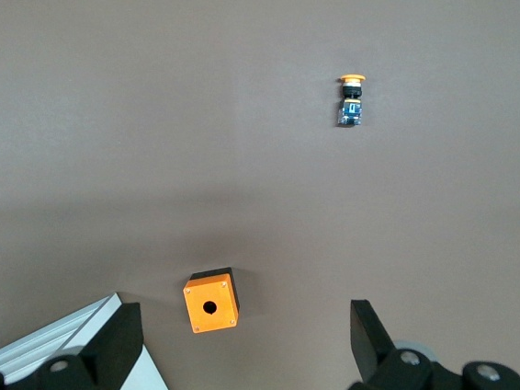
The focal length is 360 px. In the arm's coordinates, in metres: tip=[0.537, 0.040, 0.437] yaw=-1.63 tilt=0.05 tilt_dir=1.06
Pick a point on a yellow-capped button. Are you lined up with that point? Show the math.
Yellow-capped button: pixel (349, 100)
Where the gripper would land: (271, 188)
Offset right in the image ≈ 0.124 m
Offset up in the image ≈ 0.140 m
Image right, in the arm's axes = (cos(yaw), sin(yaw)) = (cos(-1.63), sin(-1.63)) = (-0.059, -0.998)
Image up, in the arm's axes = (-sin(yaw), cos(yaw)) = (0.998, -0.059)
Move = offset right * image right + offset up * image up = 0.124 * (-0.059, -0.998) + 0.140 * (0.998, -0.059) = (0.132, -0.132) m
Goal = tip + move = (0.537, 0.040) + (0.132, -0.132) = (0.669, -0.092) m
Length of the move = sqrt(0.132^2 + (-0.132)^2) = 0.187 m
Lined up (within 0.02 m)? 0.187 >= 0.02, so no
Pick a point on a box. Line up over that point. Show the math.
Box: pixel (211, 303)
Where the gripper would land: (271, 188)
Offset right in the image ≈ -0.097 m
Offset up in the image ≈ -0.182 m
Image right, in the arm's axes = (cos(yaw), sin(yaw)) = (cos(-1.63), sin(-1.63)) = (-0.059, -0.998)
Image up, in the arm's axes = (-sin(yaw), cos(yaw)) = (0.998, -0.059)
Move = offset right * image right + offset up * image up = -0.097 * (-0.059, -0.998) + (-0.182) * (0.998, -0.059) = (-0.176, 0.108) m
Goal = tip + move = (0.537, 0.040) + (-0.176, 0.108) = (0.361, 0.148) m
Length of the move = sqrt((-0.176)^2 + 0.108^2) = 0.206 m
Lined up to begin with (within 0.02 m)? 0.206 >= 0.02, so no
